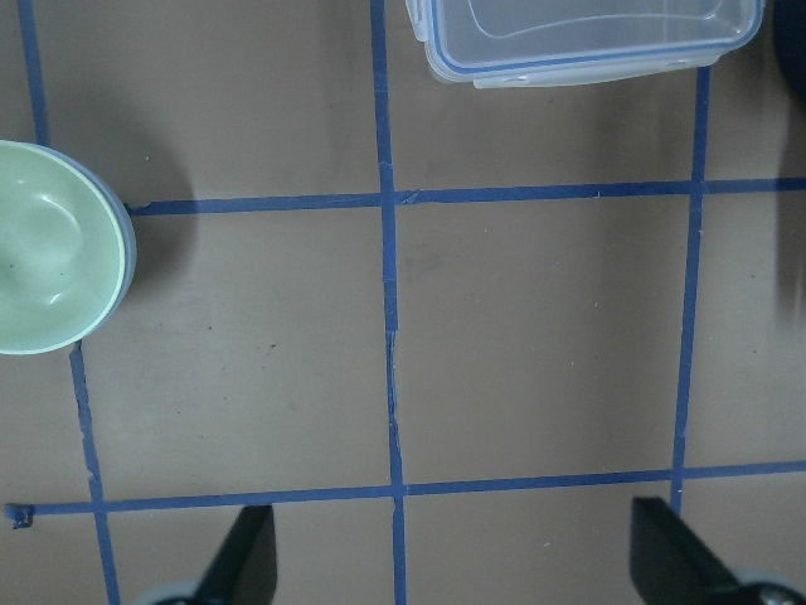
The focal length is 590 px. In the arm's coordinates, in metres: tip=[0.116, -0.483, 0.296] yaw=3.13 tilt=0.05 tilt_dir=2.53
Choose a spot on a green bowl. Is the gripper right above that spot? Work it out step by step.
Green bowl: at (68, 251)
Where the gripper would land: (404, 322)
Gap right in the picture ≈ -0.245 m
Gap up in the picture ≈ 0.063 m
Picture right, in the arm's axes = (cos(yaw), sin(yaw)) = (cos(3.13), sin(3.13)) = (-1.000, 0.012)
Picture up, in the arm's axes = (-sin(yaw), cos(yaw)) = (-0.012, -1.000)
Move = gap right · picture right + gap up · picture up = -0.245 · (-1.000, 0.012) + 0.063 · (-0.012, -1.000) = (0.244, -0.066) m
Goal = tip + move = (0.116, -0.483) + (0.244, -0.066) = (0.360, -0.549) m
Length of the move = √(0.244² + (-0.066)²) = 0.253 m
Lined up (within 0.02 m)? 0.253 ≥ 0.02, so no
